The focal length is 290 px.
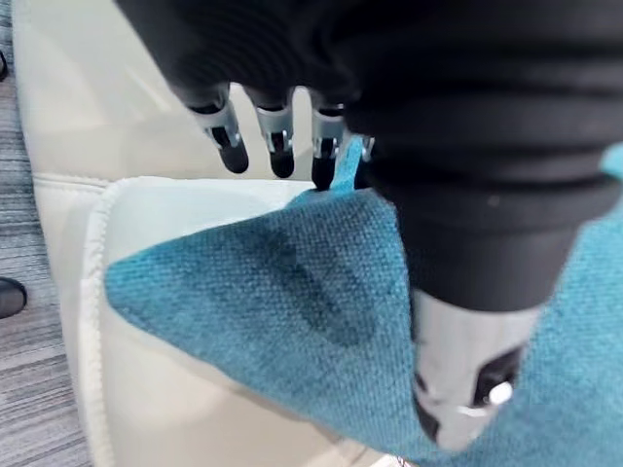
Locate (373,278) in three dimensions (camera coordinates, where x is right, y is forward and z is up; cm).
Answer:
(2.2, 11.8, -1.5)

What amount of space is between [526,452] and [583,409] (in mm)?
30

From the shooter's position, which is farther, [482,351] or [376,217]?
[376,217]

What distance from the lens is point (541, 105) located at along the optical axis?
0.142 ft

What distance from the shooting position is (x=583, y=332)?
10.3 cm

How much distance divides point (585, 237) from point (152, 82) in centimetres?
20.9

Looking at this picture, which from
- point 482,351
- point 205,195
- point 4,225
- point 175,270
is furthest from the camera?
point 4,225

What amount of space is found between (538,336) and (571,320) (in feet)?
0.041

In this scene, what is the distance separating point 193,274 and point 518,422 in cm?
13.0

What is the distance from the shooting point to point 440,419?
0.073m

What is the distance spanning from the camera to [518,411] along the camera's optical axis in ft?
0.349

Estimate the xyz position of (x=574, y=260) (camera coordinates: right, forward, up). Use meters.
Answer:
(0.094, 0.108, -0.007)

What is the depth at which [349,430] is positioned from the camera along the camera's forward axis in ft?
0.418

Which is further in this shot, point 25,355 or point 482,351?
point 25,355

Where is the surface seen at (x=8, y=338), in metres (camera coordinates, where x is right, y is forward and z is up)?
(-0.453, 0.423, -0.140)

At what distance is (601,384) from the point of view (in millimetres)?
100

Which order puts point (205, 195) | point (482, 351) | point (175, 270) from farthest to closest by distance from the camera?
point (205, 195) > point (175, 270) > point (482, 351)

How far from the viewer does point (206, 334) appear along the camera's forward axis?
10.2 cm

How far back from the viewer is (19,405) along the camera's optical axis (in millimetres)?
442

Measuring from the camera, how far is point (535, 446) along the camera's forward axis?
11.2cm

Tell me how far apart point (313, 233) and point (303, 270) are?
1.6 centimetres

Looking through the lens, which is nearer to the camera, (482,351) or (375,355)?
(482,351)

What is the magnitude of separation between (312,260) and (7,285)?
523 mm
